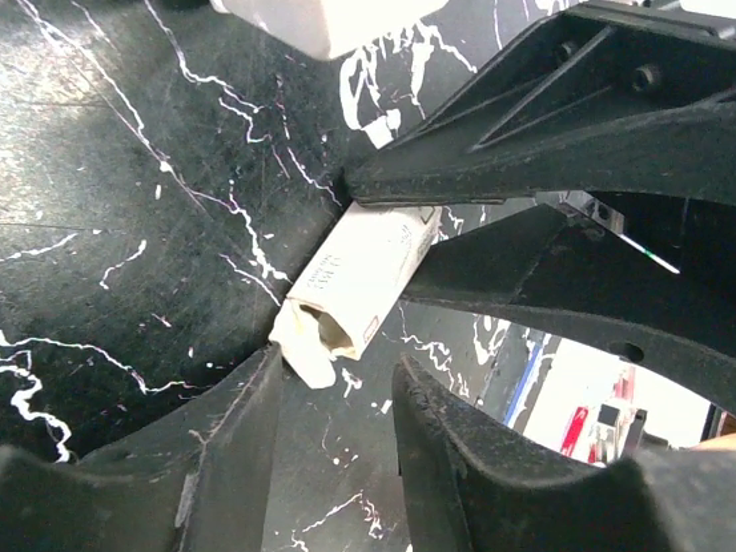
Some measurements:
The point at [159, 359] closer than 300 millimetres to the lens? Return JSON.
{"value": true}
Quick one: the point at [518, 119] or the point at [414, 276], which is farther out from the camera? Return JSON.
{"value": "point at [414, 276]"}
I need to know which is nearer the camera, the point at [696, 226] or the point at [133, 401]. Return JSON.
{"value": "point at [133, 401]"}
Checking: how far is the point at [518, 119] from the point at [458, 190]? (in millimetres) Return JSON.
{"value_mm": 26}
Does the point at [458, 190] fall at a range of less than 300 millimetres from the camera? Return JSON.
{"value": true}
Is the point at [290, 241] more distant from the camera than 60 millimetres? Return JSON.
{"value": true}
